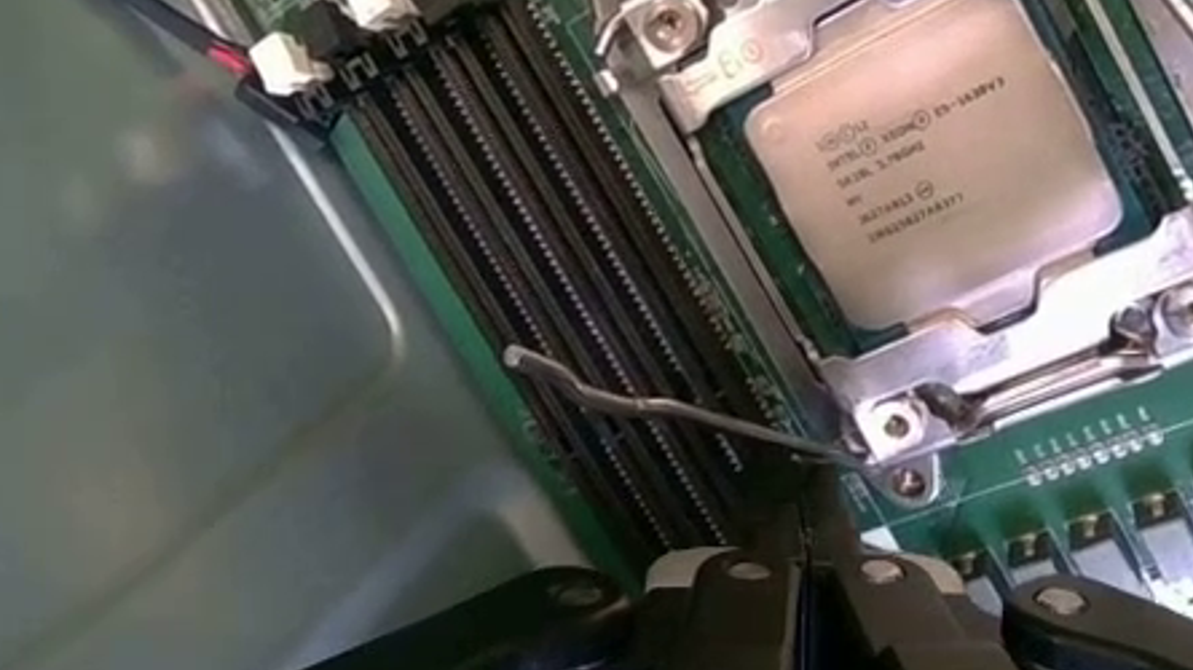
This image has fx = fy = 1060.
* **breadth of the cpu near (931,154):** 0.043 m
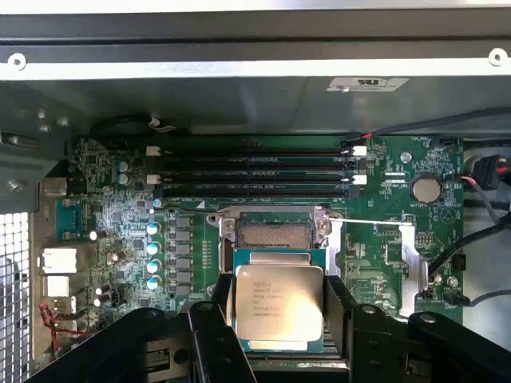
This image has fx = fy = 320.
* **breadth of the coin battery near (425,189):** 0.025 m
